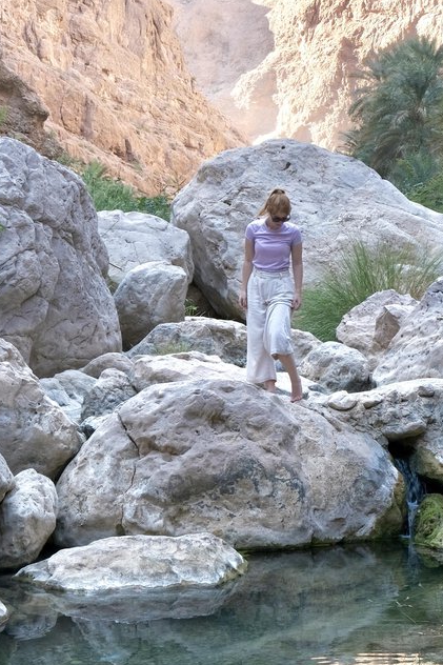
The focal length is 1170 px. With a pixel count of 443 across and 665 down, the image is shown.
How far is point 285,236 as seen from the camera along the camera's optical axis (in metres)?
7.99

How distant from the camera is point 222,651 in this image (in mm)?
4802

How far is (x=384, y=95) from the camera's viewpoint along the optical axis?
32.2 meters

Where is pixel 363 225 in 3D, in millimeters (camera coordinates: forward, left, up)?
(13697, -1659, 1240)

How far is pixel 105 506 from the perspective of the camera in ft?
22.2

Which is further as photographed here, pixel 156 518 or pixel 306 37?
pixel 306 37

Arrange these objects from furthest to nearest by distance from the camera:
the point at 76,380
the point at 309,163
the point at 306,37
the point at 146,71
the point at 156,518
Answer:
1. the point at 306,37
2. the point at 146,71
3. the point at 309,163
4. the point at 76,380
5. the point at 156,518

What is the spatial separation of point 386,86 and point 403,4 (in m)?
26.8

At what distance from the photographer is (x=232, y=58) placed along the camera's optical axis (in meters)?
68.8

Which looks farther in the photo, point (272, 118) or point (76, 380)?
point (272, 118)

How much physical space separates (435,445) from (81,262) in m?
4.16

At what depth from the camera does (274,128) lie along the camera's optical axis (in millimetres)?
64995

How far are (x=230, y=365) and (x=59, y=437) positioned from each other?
2117 mm

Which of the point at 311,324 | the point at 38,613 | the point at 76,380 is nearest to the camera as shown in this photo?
the point at 38,613

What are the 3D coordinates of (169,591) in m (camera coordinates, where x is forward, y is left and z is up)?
(5.84, 0.26, -1.30)

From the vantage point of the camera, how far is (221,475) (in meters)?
6.76

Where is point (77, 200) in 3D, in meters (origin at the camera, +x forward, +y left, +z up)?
(10.75, 1.29, 1.18)

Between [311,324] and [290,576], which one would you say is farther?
[311,324]

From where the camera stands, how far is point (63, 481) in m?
7.12

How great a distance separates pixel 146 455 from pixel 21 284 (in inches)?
118

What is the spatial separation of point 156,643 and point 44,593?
3.46 feet

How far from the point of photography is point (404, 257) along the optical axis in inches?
512

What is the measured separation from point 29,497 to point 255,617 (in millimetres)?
1697
